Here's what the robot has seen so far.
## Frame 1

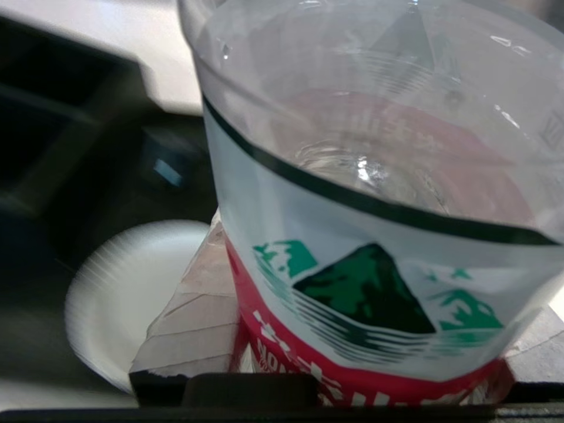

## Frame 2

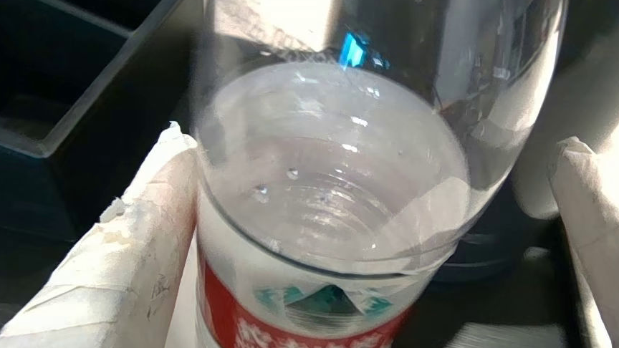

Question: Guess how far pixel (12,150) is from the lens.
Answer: Approximately 17.0 centimeters

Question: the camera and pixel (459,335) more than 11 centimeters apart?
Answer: Yes

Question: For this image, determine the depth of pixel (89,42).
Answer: Approximately 22.5 centimeters

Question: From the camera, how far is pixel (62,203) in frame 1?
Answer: Approximately 22.6 centimeters

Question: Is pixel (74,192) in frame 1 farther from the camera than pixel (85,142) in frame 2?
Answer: Yes

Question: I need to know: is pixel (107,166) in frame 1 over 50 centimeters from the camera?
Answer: No

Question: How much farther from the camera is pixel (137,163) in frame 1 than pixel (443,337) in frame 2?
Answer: 10.3 centimeters

